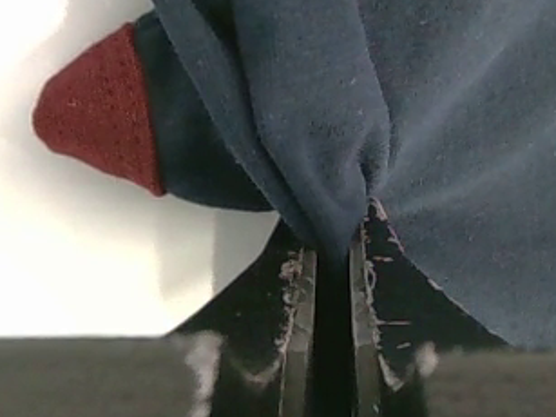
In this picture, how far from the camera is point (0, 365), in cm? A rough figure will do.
Roughly 4 cm

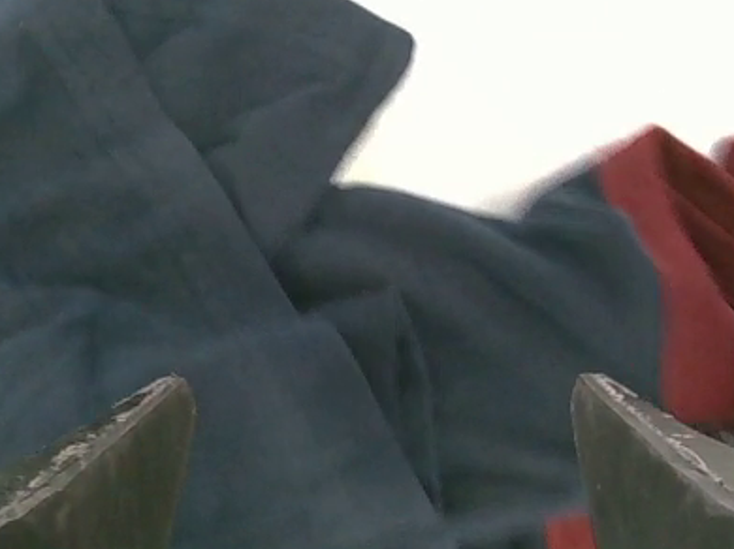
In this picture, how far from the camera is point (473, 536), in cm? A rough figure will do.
Roughly 23 cm

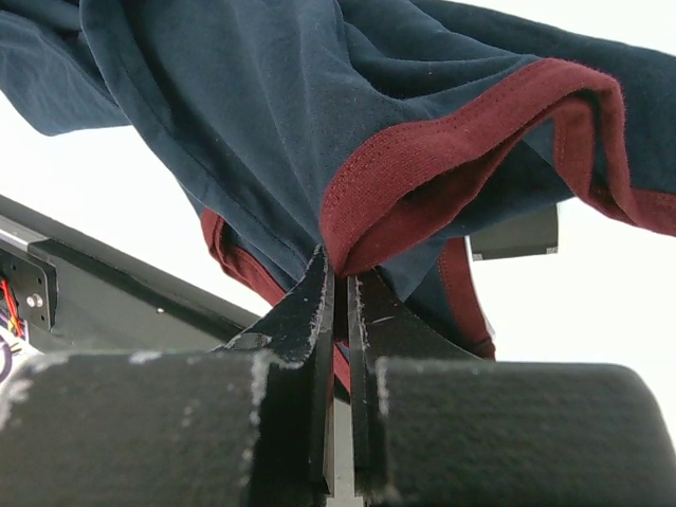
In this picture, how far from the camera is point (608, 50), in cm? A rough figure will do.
Roughly 16 cm

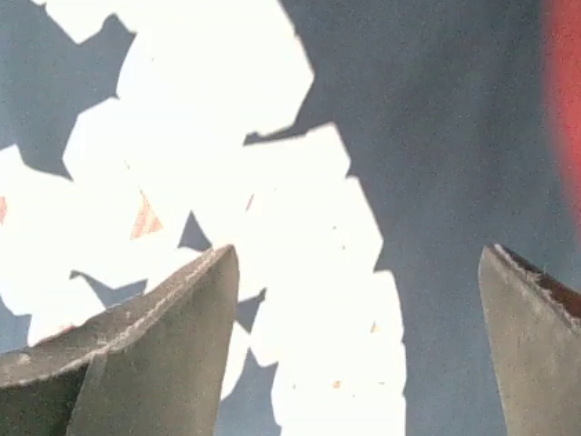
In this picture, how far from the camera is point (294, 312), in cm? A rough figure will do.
Roughly 21 cm

